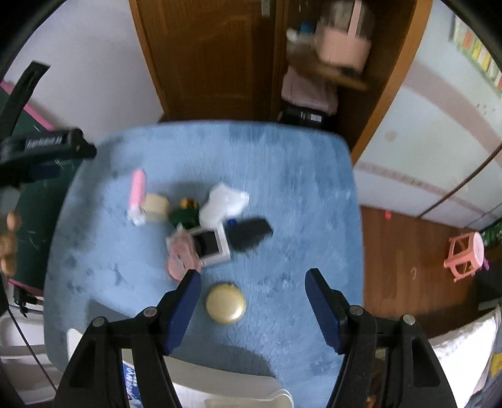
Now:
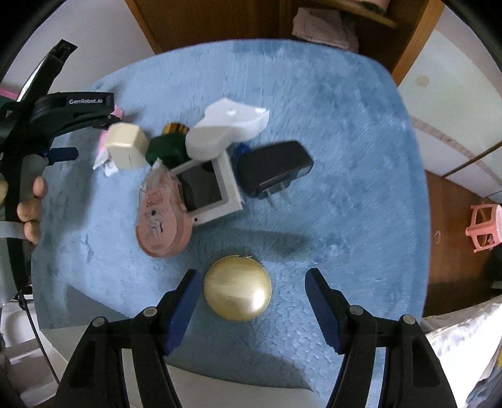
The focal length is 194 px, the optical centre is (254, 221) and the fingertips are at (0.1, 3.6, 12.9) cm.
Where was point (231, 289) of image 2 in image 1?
[221, 304]
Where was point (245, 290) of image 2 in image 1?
[230, 304]
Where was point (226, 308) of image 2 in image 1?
[218, 315]
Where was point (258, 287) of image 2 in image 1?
[238, 303]
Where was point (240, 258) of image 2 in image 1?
[228, 286]
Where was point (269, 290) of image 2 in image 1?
[244, 306]
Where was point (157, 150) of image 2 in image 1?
[179, 217]
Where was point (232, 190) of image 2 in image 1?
[225, 247]
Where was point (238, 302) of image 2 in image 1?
[225, 312]
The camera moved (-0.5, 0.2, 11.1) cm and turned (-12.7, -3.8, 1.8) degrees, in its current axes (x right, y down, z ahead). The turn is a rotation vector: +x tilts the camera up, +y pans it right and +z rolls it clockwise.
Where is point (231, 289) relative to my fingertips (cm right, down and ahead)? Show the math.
Same point in image 1: (221, 304)
Lens distortion: too large to triangulate
Depth by eye ≈ 13.7 cm
Right of the camera ≈ -1.7 cm
Down from the camera ≈ 5.1 cm
Offset = (right, down, depth) − fingertips = (-1.7, 5.1, 13.7) − (0.1, 3.6, 12.9) = (-1.8, 1.5, 0.8) cm
Between the fingers? maybe
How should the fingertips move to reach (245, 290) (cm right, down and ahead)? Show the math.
Same point in image 1: (230, 304)
Lens distortion: too large to triangulate
Depth by eye ≈ 13.7 cm
Right of the camera ≈ -0.6 cm
Down from the camera ≈ 5.1 cm
Offset = (right, down, depth) − fingertips = (-0.6, 5.1, 13.7) − (0.1, 3.6, 12.9) = (-0.7, 1.5, 0.8) cm
Between the fingers? maybe
